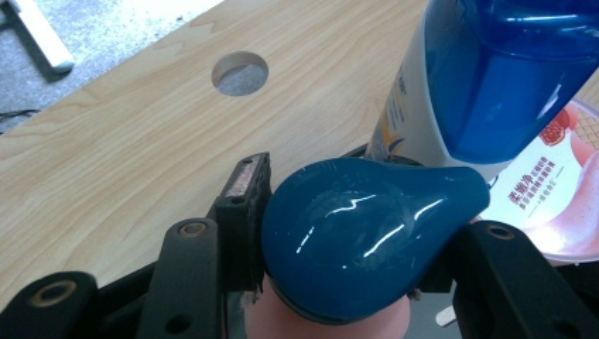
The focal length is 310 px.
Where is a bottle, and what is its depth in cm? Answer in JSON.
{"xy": [502, 58], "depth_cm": 6.6}
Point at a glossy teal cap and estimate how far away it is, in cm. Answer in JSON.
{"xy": [365, 215], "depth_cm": 7.4}
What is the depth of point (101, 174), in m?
0.23
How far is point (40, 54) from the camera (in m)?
1.09
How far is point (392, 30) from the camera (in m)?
0.28
